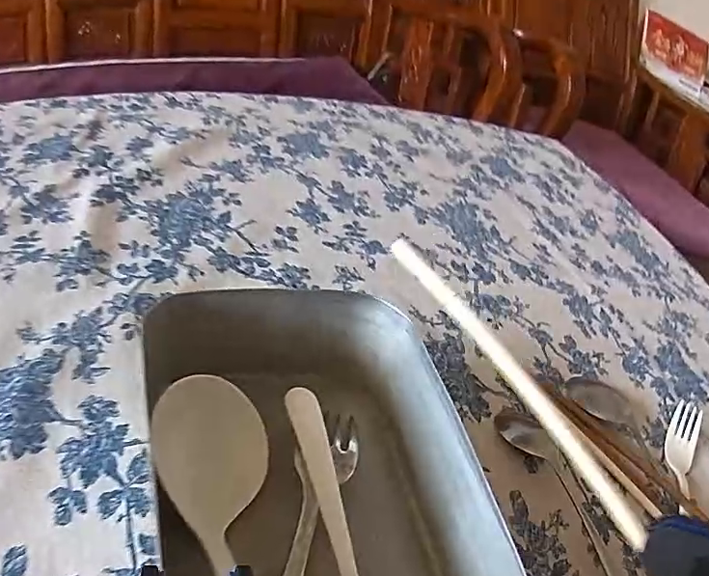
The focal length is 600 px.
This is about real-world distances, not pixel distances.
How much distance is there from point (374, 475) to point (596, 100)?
1588mm

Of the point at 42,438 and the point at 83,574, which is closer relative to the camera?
the point at 83,574

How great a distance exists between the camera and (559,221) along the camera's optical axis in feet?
1.904

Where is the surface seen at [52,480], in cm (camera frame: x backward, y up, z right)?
(-21.8, -7.9, -12.7)

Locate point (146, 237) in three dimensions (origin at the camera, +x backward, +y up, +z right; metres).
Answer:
(-0.381, 0.037, -0.136)

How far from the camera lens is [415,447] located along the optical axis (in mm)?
266

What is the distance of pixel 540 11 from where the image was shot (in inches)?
55.30

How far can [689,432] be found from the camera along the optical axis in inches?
13.73

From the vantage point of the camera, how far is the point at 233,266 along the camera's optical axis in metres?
0.371

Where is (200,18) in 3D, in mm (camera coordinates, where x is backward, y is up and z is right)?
(-1163, 594, -285)

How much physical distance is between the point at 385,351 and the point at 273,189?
0.756 feet

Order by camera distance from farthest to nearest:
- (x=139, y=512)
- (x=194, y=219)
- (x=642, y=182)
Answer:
(x=642, y=182) → (x=194, y=219) → (x=139, y=512)

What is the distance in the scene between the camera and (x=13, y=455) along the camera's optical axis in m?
0.221

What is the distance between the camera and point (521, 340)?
390 mm

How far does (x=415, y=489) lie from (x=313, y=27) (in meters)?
1.210

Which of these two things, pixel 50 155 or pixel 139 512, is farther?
pixel 50 155

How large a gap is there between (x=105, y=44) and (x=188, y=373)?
1111 millimetres

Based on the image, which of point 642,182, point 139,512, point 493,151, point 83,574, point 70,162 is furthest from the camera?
point 642,182

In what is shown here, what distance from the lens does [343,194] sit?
493 millimetres

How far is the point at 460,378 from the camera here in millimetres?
339

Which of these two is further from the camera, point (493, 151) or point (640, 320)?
point (493, 151)

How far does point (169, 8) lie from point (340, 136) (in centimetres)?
77.2

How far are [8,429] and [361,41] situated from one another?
4.115 feet
